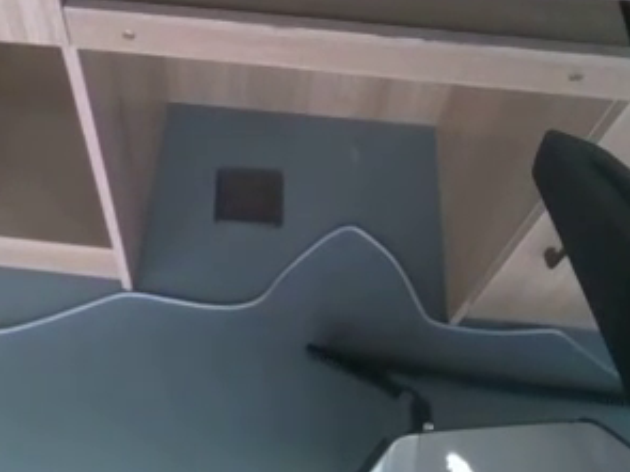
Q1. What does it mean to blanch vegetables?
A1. Boil briefly, then chill in ice water.

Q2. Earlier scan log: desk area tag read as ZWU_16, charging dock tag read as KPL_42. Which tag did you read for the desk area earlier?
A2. ZWU_16

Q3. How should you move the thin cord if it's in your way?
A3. Lift it gently, without yanking.

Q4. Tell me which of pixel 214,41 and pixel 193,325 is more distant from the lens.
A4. Pixel 193,325

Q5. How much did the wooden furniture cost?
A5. I can't tell the furniture's price from a photo.

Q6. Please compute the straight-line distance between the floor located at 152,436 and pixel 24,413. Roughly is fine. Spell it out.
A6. One hundred ninety-one millimetres

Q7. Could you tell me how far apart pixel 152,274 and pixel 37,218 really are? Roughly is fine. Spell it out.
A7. Two hundred ten millimetres

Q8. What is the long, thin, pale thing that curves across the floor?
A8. It's a cable or cord.

